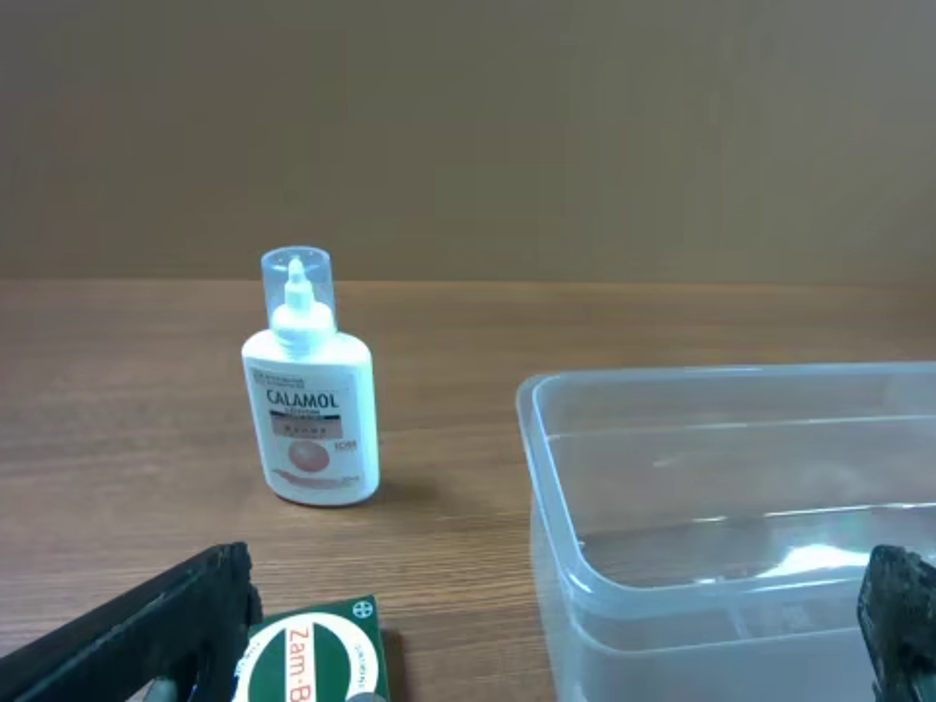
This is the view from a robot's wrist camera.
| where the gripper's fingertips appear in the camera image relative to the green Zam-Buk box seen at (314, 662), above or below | above |
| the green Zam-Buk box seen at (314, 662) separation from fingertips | 18.7 centimetres |
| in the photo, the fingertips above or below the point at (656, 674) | above |
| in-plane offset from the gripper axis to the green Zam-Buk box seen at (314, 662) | 9.2 centimetres to the left, 13.6 centimetres down |
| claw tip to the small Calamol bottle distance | 23.3 centimetres |
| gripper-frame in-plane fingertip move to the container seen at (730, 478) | 9.3 centimetres to the right, 14.3 centimetres down |
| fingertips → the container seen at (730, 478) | 27.2 centimetres |
